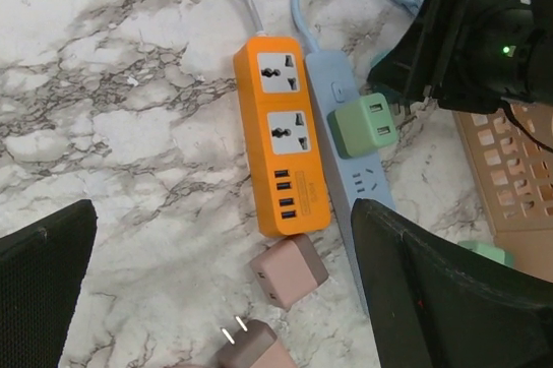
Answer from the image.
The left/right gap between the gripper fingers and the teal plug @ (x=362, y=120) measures 9.5 centimeters to the right.
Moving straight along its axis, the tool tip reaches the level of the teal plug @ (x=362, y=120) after 14.6 centimeters.
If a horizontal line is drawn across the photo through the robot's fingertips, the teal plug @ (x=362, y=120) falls above it.
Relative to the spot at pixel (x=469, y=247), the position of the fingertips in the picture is higher.
